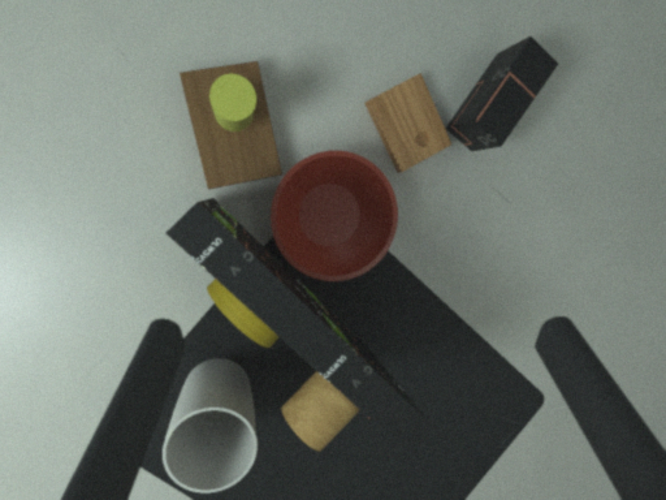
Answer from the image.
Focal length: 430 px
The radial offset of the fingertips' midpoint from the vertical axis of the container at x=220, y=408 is 0.13 m.
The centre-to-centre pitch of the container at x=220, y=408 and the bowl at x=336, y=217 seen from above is 0.17 m.
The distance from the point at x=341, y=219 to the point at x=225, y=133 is 0.11 m.
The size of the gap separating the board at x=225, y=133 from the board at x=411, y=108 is 0.08 m.
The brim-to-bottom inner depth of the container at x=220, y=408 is 0.08 m.
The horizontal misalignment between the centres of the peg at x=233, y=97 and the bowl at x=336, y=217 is 0.10 m.
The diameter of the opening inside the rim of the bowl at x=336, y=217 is 0.09 m.
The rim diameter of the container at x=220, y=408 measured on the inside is 0.05 m.
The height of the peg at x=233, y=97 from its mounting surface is 0.05 m.
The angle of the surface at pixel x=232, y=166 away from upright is 90 deg.
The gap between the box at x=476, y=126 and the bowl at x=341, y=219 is 0.07 m.
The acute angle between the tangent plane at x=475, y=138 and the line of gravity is 0 deg.
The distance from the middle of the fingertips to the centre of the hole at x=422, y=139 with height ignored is 0.14 m.
